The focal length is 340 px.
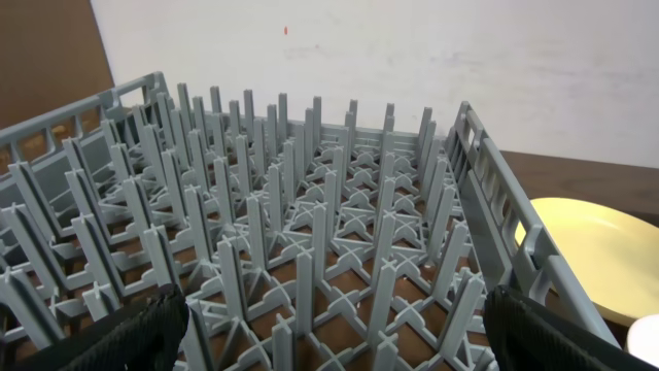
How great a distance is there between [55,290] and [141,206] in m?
0.098

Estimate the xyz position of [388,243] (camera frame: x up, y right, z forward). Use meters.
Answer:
(-0.047, 0.046, 0.273)

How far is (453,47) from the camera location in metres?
0.522

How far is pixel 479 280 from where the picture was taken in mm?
200

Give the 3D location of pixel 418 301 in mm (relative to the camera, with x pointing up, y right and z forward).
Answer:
(-97, 73, 281)

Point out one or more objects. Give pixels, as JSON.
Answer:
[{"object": "dish rack", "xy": [308, 206]}]

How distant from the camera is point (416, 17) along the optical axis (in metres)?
0.510

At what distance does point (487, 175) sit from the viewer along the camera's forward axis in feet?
1.145

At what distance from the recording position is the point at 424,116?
19.63 inches

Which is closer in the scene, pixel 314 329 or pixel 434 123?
pixel 314 329

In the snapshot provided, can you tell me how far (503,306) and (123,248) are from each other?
0.352 meters

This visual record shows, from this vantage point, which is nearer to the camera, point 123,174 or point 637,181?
point 123,174

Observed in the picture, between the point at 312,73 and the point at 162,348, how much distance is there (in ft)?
1.802

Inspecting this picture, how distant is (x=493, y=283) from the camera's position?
285 millimetres

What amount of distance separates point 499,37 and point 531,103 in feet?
0.401

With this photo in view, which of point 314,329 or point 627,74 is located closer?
point 314,329

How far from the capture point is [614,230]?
0.388 m

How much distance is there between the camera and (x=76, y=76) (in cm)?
55.9
